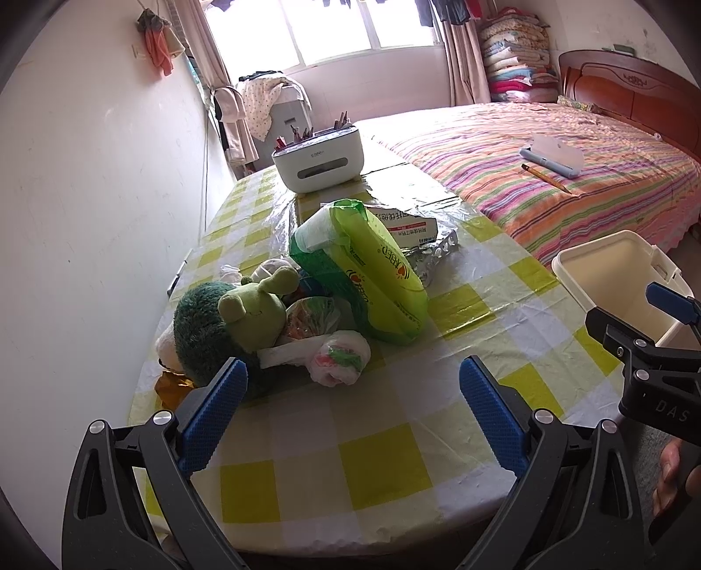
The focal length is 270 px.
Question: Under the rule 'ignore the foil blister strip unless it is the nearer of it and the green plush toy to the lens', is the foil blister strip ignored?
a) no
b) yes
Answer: b

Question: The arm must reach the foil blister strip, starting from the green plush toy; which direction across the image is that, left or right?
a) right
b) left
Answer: a

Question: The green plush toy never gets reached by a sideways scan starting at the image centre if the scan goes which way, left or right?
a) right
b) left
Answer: a

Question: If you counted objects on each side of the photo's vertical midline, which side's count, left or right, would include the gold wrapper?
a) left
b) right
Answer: a

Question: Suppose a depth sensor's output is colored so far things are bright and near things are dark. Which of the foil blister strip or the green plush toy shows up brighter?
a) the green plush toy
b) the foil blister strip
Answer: b

